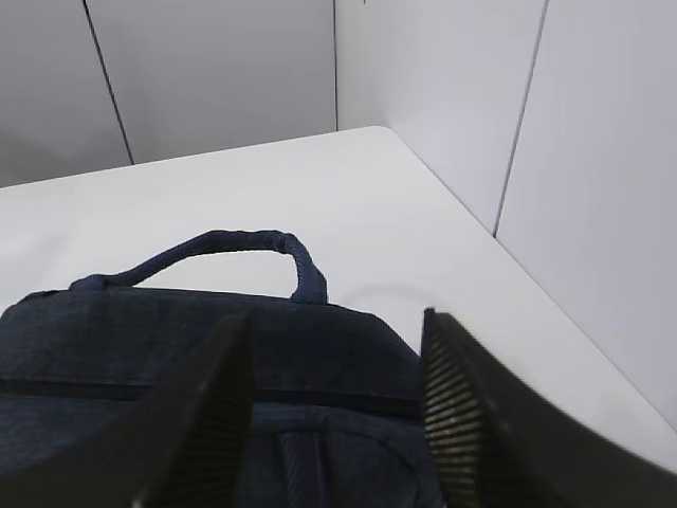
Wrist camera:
[request] Of the two, the point at column 540, row 138 and the point at column 163, row 451, which is closest to the camera?
[reply] Looks like the point at column 163, row 451.
[request] Distance of the point at column 190, row 475 from camera < 36 mm?
[reply] Nope.
[request] How far off is the point at column 268, row 334 from whoever took this picture?
[reply] Close to 258 mm.
